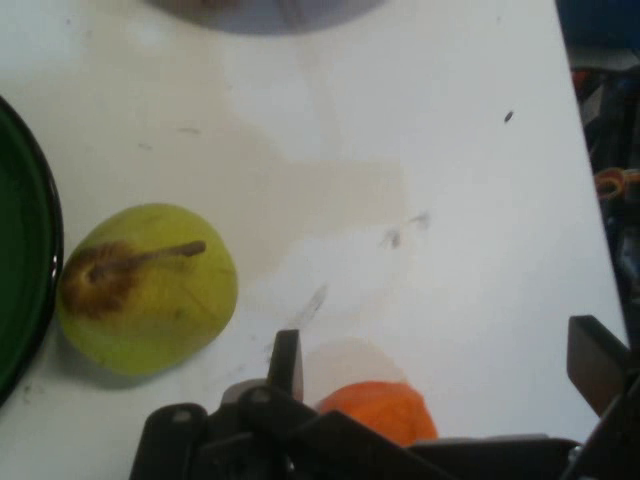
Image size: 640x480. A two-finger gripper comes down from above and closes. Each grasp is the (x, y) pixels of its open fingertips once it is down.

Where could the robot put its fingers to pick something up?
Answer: [[50, 362], [221, 229]]

